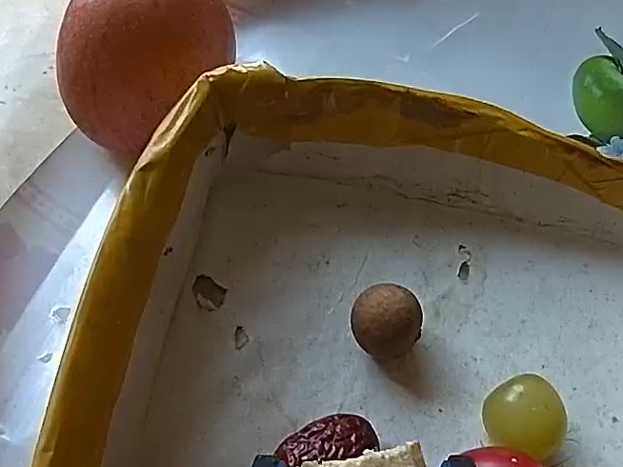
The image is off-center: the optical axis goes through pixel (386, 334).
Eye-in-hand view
Where is the brown longan located with respect to the camera? Answer as x, y, z in millimetres, with axes x right, y down, z forward.
(7, -1, 167)
Can you work out the 3D position of the apple relative to the camera? Please use x right, y down, z forward and give the numbers in millimetres.
(-71, -87, 169)
What are the coordinates, in millimetres, of the red date in a camera-centered frame with axes x right, y down, z forward?
(-8, 31, 153)
